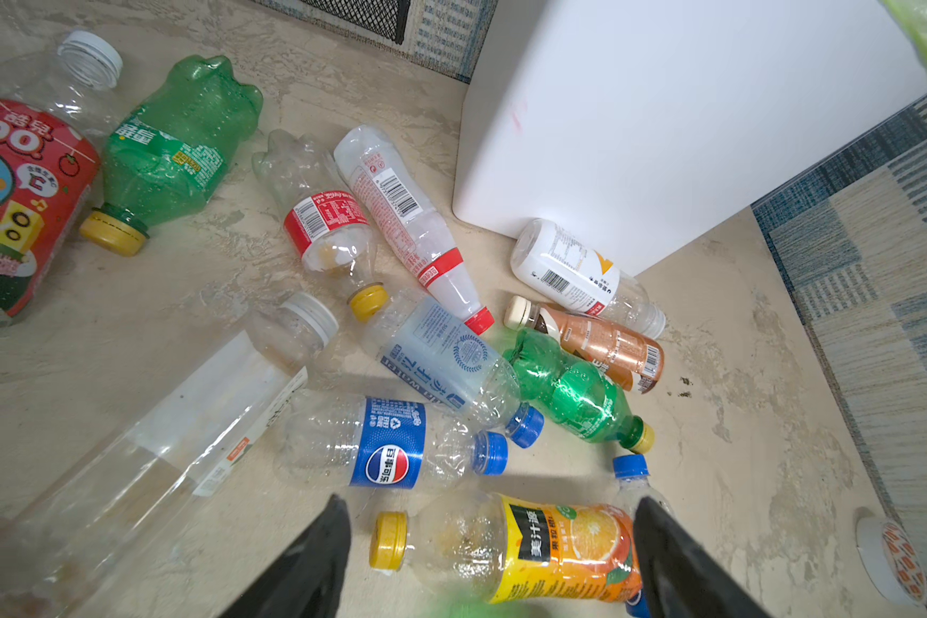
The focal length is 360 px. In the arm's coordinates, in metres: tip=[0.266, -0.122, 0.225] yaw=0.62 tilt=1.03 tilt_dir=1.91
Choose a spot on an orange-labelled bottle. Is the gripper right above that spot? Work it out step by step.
Orange-labelled bottle: at (558, 548)
Spot straight below the gripper: (386, 518)
Gap right in the picture ≈ 0.115 m
Gap up in the picture ≈ -0.017 m
Picture right, in the arm's axes = (cos(yaw), sin(yaw)) = (cos(0.62), sin(0.62)) = (0.814, 0.581)
Picture up, in the arm's axes = (-sin(yaw), cos(yaw)) = (-0.581, 0.814)
Move = gap right * picture right + gap up * picture up = 0.115 * (0.814, 0.581) + (-0.017) * (-0.581, 0.814) = (0.103, 0.053) m
Goal = tip + move = (0.266, -0.122) + (0.103, 0.053) = (0.369, -0.069) m
Length of the move = sqrt(0.103^2 + 0.053^2) = 0.116 m
Lined up (within 0.02 m)? 0.116 >= 0.02, so no
